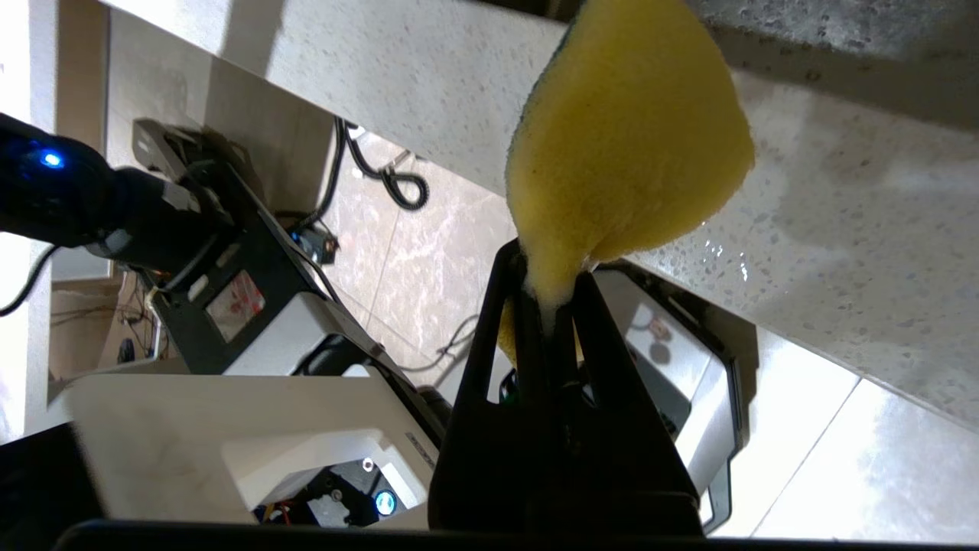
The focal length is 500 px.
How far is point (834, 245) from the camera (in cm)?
21.1
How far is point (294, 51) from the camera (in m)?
0.42
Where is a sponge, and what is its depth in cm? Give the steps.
Position in the image: (630, 159)
Endpoints: (554, 55), (666, 241)
Apparent size = √((666 - 554)² + (241 - 55)²) = 217 px
Physical size ≈ 5.5 cm
Depth = focal length · physical size / apparent size = 500 · 5.5 / 217 = 12.7 cm
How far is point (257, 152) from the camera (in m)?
1.96
